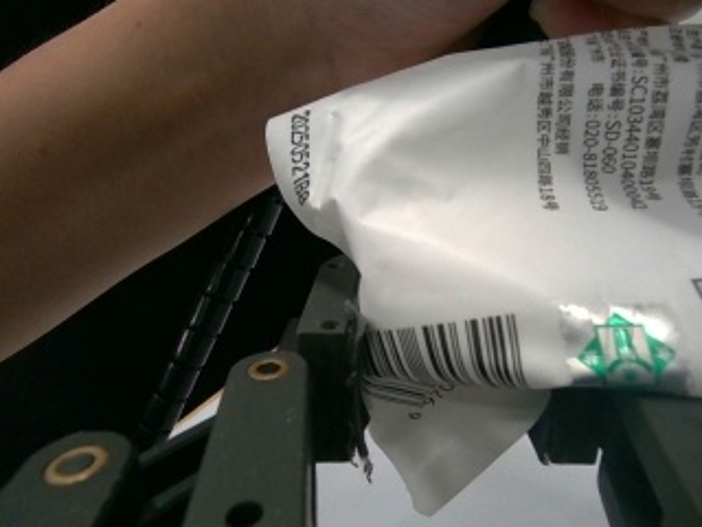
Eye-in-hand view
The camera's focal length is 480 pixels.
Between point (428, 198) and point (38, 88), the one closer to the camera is point (428, 198).
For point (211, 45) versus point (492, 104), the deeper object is point (211, 45).
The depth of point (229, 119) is 5 inches.
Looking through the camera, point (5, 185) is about 5 inches away.
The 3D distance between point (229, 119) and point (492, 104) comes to 3 inches.
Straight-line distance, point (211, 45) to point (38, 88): 2 inches.
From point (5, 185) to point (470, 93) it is 5 inches.
